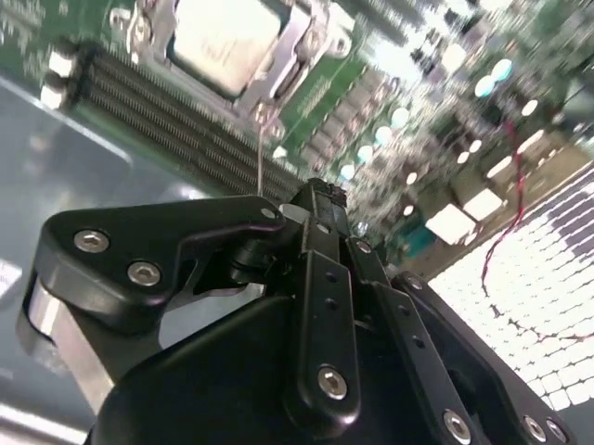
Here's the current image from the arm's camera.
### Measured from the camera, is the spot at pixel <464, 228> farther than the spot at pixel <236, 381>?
yep

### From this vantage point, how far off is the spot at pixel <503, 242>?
7.2 inches

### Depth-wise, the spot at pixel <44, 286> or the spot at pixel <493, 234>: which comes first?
the spot at pixel <44, 286>

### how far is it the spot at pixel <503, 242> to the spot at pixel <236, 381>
6.6 inches

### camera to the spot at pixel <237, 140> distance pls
8.3 inches

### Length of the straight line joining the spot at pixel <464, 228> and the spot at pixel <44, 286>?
7.5 inches

